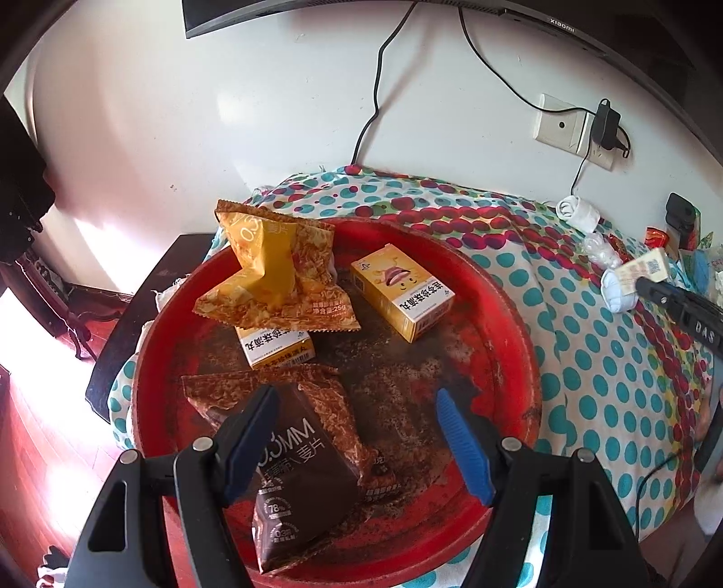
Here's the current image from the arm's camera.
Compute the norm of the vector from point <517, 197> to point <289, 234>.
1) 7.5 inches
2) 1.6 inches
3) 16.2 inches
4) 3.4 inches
3
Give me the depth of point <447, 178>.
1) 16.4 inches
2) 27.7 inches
1
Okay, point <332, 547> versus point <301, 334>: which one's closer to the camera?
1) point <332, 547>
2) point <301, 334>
1
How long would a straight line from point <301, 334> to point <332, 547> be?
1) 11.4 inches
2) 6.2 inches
2
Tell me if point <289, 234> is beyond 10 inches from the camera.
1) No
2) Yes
1
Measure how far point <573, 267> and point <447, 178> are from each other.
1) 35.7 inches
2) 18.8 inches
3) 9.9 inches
3
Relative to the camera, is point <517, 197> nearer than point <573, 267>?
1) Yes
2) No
2
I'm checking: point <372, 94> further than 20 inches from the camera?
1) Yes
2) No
2
